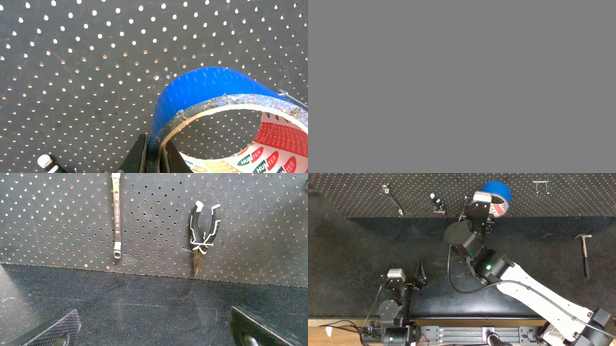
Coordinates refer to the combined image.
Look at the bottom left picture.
How far is the wrench at [116, 216] from my fingertips?
Answer:
~0.257 m
